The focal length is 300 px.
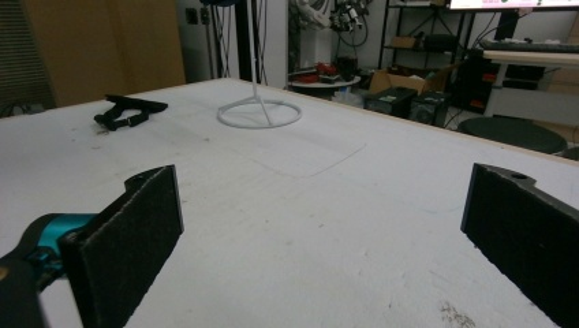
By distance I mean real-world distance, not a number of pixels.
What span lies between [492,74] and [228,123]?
2613 mm

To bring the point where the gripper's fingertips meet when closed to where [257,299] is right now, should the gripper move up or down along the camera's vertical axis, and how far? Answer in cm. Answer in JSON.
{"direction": "down", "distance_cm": 7.7}

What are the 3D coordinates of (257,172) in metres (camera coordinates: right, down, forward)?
(-0.034, 0.010, 0.318)

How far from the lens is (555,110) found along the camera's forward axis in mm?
1480

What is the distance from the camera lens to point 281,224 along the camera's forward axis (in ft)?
0.793

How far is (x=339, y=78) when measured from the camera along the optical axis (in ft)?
9.798

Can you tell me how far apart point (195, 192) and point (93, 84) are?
138.2 centimetres

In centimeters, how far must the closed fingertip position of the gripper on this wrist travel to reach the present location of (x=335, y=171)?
21.3

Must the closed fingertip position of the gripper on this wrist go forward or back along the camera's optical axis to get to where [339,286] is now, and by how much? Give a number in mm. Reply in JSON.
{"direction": "forward", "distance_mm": 76}

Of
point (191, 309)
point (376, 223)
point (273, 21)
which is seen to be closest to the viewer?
point (191, 309)

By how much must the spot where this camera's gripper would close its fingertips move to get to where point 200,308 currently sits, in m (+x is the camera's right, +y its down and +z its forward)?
(-0.062, 0.079, 0.062)

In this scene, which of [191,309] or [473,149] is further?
[473,149]

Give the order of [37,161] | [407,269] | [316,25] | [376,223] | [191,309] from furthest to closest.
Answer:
[316,25]
[37,161]
[376,223]
[407,269]
[191,309]

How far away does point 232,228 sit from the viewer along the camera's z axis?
237 mm

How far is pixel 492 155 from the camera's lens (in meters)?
0.353

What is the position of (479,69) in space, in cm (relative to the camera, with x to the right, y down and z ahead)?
(153.4, -75.9, 237.2)

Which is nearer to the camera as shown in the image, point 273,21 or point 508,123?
point 508,123

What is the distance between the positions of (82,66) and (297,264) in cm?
150.1

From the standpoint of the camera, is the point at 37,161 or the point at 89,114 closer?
the point at 37,161

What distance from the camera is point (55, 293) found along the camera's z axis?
0.185 metres

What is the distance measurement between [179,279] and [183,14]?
2208 mm

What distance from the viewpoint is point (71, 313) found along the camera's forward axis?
0.565 feet

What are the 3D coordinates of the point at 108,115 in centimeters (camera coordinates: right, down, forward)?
(-27.5, -7.3, 44.8)

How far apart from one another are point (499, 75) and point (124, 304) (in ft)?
6.153

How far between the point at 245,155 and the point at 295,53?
2.843 meters

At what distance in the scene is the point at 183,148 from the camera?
0.374 metres

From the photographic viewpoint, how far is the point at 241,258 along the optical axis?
0.209 meters
